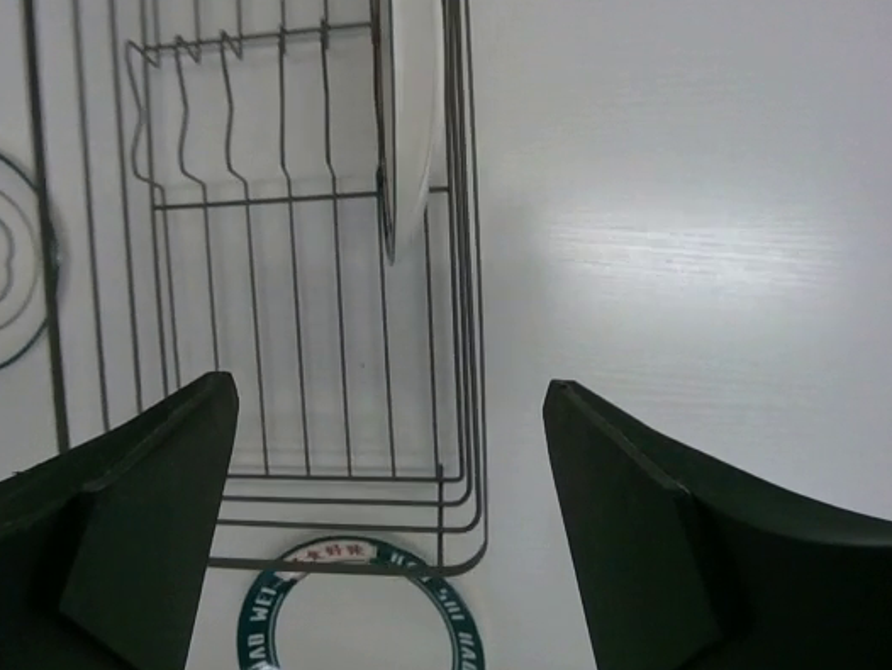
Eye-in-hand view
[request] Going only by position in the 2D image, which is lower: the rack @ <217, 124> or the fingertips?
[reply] In the 2D image, the fingertips appear lower than the rack @ <217, 124>.
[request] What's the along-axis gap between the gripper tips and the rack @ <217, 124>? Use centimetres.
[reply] Approx. 32.1 cm.
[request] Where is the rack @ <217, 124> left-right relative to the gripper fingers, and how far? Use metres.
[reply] Best guess: 0.121 m left.
